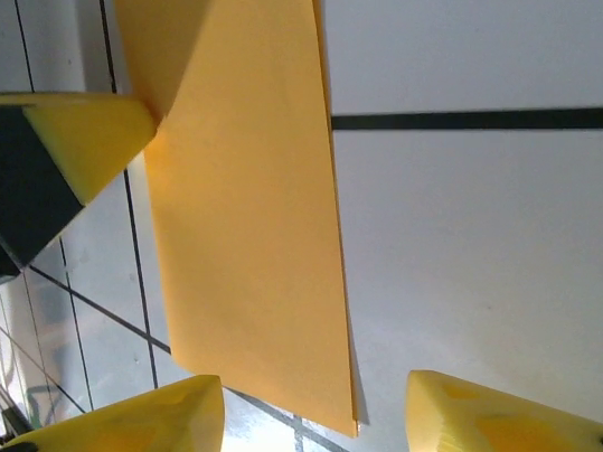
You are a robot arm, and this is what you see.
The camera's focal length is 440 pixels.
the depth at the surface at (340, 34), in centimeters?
10.6 cm
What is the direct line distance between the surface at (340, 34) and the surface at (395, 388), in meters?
0.092 m
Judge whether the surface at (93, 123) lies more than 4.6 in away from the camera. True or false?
True
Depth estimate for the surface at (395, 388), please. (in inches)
4.6 in
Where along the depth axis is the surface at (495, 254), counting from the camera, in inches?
3.6 in
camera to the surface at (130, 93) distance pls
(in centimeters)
17.9 cm
